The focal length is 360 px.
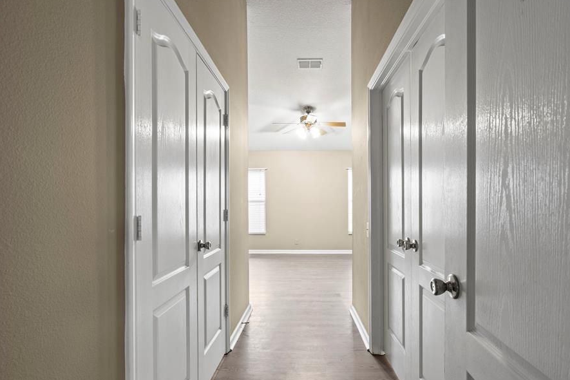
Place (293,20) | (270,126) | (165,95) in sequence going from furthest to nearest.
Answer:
(270,126), (293,20), (165,95)

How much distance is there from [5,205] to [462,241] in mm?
1024

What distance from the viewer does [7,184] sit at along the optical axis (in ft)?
2.58

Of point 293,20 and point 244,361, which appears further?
point 293,20

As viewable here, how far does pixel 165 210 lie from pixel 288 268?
5.33 meters

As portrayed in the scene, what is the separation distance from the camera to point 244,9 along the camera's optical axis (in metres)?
3.57

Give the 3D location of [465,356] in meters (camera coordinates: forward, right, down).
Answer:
(0.85, 0.44, 0.40)

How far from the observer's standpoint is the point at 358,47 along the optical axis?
11.1 feet

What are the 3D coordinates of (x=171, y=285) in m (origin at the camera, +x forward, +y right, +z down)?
(1.67, -0.52, 0.44)

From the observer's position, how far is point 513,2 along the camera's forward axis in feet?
2.24

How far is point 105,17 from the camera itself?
3.86 ft

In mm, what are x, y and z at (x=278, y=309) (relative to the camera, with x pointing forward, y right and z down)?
(4023, -68, 1335)

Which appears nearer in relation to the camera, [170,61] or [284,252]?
[170,61]

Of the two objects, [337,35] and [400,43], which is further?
[337,35]

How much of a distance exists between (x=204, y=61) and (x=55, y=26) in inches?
54.5

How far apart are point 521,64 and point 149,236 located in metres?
1.31

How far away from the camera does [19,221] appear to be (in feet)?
2.67

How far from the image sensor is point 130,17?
4.24 ft

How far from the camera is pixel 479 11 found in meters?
0.82

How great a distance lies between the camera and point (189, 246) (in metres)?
1.95

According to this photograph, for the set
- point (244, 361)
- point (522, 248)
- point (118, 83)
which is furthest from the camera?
point (244, 361)

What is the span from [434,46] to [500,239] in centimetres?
117

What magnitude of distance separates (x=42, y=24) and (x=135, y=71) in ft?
1.41
